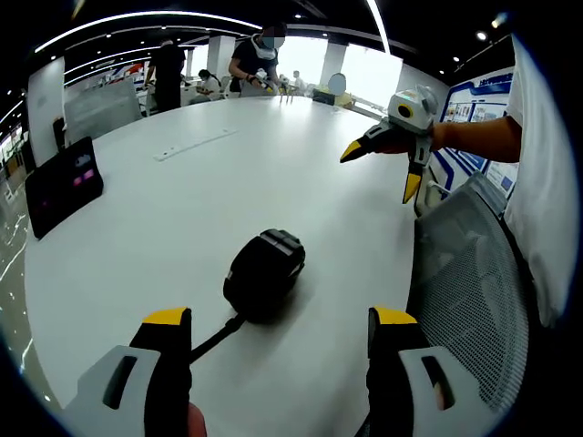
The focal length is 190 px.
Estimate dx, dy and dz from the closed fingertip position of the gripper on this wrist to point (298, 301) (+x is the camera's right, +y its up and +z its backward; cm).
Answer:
(1.1, -3.6, -9.9)

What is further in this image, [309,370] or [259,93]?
[259,93]

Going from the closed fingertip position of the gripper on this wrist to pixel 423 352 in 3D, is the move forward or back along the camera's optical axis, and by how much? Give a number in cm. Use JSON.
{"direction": "back", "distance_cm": 6.3}

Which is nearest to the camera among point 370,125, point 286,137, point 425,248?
point 425,248

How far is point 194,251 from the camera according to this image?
24.0 cm

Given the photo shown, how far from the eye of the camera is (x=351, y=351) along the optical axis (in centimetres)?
17.4

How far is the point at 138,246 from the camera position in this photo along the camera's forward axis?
224mm

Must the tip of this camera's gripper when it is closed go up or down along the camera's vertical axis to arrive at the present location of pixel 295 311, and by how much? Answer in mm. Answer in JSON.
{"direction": "down", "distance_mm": 45}

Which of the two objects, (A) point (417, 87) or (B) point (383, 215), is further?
(B) point (383, 215)

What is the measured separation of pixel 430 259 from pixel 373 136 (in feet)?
0.866

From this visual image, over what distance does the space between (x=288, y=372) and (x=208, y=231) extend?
0.217m

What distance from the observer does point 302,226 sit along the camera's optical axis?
1.019 feet

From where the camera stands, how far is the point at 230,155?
1.491 feet

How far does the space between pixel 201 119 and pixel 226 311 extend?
78.8cm

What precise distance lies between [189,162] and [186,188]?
110mm

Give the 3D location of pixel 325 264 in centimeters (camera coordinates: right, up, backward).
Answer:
(5.5, -6.0, -26.2)

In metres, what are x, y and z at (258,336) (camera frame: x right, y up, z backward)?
(-0.030, -0.121, -0.176)

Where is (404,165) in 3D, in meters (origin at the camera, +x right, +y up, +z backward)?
(0.498, 0.239, -0.683)

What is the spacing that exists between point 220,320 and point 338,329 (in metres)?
0.134

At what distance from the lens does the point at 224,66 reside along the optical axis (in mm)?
4053

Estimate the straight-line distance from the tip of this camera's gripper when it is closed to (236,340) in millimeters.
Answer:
100

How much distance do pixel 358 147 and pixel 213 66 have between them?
6306mm

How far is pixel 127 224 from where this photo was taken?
0.804ft

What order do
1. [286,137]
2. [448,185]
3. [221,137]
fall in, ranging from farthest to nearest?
[448,185] → [286,137] → [221,137]

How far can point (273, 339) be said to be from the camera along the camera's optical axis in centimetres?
17.7

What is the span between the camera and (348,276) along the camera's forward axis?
25.2 cm

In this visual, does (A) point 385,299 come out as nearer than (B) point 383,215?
Yes
